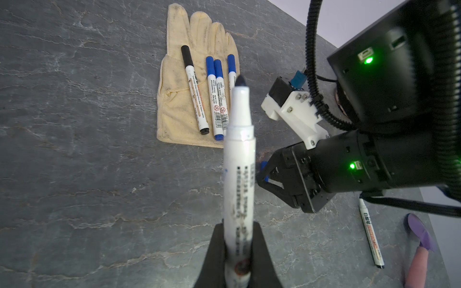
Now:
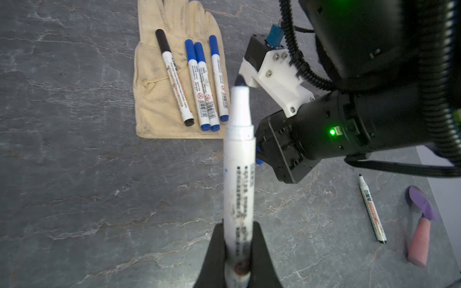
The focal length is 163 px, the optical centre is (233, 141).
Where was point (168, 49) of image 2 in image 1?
[191, 63]
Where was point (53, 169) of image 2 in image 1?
[80, 162]
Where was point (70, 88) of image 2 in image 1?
[102, 91]
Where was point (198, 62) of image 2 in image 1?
[216, 77]
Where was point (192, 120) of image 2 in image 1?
[207, 129]
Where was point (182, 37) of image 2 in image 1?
[203, 54]
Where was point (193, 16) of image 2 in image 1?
[215, 35]
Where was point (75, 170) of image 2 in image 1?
[99, 165]
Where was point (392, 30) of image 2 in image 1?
moved
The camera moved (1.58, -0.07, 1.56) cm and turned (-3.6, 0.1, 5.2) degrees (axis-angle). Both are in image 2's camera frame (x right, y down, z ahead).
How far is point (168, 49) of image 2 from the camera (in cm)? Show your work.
Match in image 1: (191, 63)
Lens distortion: small, but non-square pixels can throw off triangulation
Depth by eye ~ 23.1 cm
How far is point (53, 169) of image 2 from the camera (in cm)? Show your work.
Match in image 1: (80, 162)
Lens distortion: small
Without the rotation = (80, 162) rotated by (3.6, -0.1, -5.2) degrees = (83, 165)
Disparity in x = 83 - 53 = 30 px
Pixels from centre = 83 - 233 = -150 px
Depth = (focal length * move right - pixels from centre * move ahead) / disparity = (163 * 1.58 - (-150) * 1.56) / 30 = (257.54 - (-234)) / 30 = 491.54 / 30 = 16.4 cm
